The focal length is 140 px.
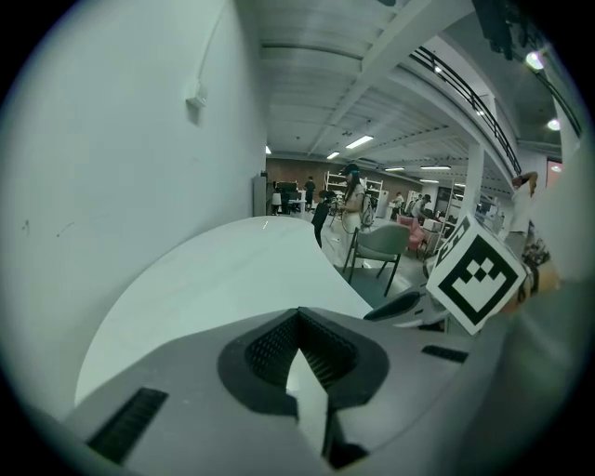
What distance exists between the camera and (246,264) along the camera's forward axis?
14.96 inches

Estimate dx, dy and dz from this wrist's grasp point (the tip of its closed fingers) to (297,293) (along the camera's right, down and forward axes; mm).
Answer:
(-7, 65, 188)

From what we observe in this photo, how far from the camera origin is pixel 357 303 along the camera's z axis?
0.279 m

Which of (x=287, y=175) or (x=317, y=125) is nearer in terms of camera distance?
(x=317, y=125)

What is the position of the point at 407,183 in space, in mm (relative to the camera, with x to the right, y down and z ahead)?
(4130, -2094, 4233)

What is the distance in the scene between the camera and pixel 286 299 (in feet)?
0.913

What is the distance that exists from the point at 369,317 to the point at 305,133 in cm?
455.5

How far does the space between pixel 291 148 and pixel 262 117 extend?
10.710 feet

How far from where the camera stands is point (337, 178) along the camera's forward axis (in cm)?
456.0

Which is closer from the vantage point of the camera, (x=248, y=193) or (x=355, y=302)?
(x=355, y=302)

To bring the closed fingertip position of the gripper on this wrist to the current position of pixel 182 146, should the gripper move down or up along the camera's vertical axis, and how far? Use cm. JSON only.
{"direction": "up", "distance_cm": 39.3}

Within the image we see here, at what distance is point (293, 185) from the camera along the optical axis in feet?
13.264

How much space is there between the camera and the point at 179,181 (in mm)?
401

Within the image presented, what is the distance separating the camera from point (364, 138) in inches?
101.53

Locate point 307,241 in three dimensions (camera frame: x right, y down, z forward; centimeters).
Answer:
(4.4, 0.6, 57.8)

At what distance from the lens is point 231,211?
947mm

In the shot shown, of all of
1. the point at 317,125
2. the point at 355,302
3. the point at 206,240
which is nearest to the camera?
the point at 355,302

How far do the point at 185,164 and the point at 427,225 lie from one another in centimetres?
453.0

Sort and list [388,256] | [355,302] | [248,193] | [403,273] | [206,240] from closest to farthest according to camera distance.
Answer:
[355,302] → [206,240] → [388,256] → [248,193] → [403,273]

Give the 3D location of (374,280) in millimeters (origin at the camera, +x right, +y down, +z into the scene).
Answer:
(955, 502, 1572)

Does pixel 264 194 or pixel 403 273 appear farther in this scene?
pixel 403 273

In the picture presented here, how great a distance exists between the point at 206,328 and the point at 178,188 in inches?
18.89

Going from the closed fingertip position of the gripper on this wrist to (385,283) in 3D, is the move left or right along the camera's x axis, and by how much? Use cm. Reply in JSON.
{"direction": "right", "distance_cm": 107.8}

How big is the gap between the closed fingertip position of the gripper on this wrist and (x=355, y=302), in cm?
22.9

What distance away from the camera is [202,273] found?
31.5 cm

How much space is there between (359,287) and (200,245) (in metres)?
1.512

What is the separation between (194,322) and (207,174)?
65.3 cm
